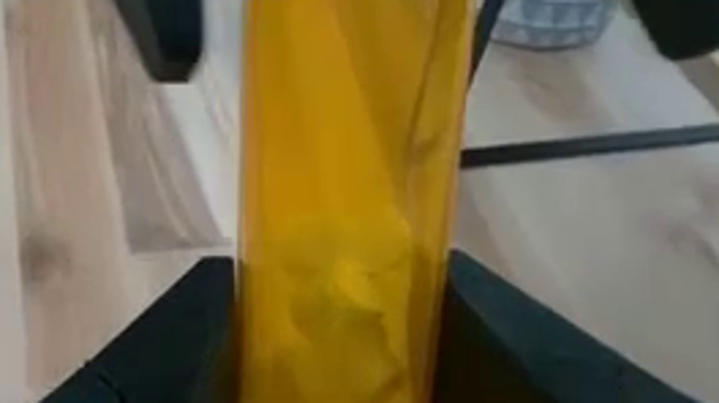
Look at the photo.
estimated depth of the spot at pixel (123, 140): 16in.
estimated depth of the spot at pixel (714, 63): 10in.
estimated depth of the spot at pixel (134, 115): 16in.
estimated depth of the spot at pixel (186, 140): 16in.
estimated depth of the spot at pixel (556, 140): 18in.
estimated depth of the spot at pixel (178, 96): 17in.
